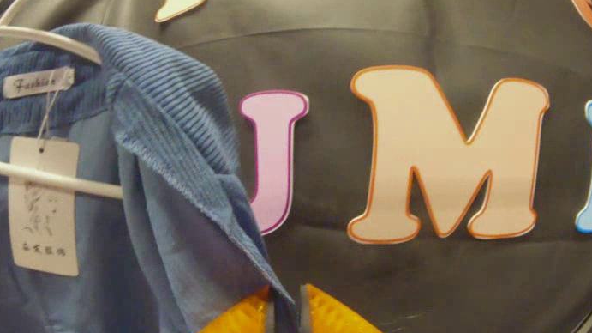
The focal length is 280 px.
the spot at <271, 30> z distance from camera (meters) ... 0.455
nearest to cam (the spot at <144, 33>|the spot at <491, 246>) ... spot at <491, 246>
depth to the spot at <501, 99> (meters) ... 0.345
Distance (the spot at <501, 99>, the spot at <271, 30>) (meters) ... 0.426
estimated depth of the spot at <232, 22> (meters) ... 0.480
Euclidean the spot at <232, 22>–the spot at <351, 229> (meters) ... 0.496
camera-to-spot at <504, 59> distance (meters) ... 0.352
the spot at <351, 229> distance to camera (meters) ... 0.408
